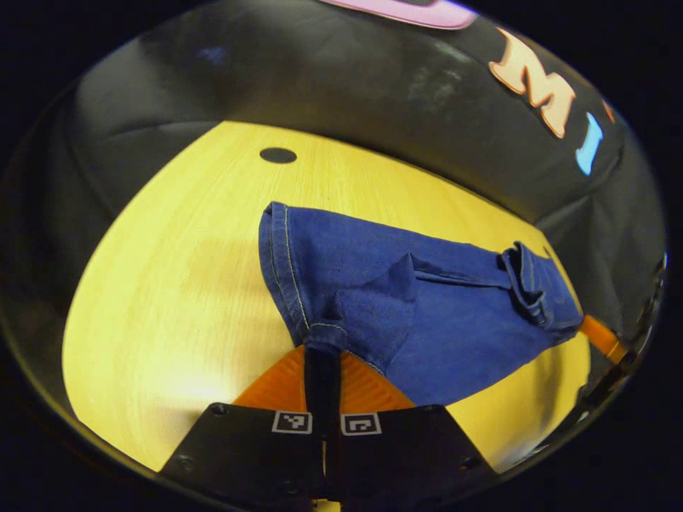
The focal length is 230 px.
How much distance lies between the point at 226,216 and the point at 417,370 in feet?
0.71

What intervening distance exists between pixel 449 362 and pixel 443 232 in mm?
202

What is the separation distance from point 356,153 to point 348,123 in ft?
0.23

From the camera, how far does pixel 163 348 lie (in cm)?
10.3

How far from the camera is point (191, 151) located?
0.725 ft

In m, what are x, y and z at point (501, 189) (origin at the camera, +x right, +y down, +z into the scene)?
(0.433, -0.203, 0.476)

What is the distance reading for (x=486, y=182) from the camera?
1.498 feet

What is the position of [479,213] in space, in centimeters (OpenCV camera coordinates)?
(28.9, -10.0, 40.4)

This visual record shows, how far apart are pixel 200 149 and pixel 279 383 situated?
310mm

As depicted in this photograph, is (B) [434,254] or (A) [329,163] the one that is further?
(A) [329,163]

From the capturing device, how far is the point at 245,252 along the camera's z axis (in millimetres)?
171

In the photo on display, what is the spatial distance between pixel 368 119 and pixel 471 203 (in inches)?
11.17

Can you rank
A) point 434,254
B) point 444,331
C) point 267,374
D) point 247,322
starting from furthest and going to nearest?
point 434,254
point 444,331
point 247,322
point 267,374

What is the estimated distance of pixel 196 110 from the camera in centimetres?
25.2

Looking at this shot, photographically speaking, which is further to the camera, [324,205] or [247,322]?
[324,205]

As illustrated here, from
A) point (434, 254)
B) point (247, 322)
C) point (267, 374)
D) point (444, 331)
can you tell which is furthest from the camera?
point (434, 254)

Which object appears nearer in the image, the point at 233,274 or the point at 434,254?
the point at 233,274

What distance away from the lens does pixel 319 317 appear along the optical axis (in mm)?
150

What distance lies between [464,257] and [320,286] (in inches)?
7.38

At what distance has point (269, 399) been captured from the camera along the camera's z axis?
0.07 metres

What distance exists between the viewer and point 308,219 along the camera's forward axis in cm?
19.6

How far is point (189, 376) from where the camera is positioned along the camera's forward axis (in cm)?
10.0

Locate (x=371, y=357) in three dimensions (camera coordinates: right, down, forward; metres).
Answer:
(0.021, 0.075, 0.134)
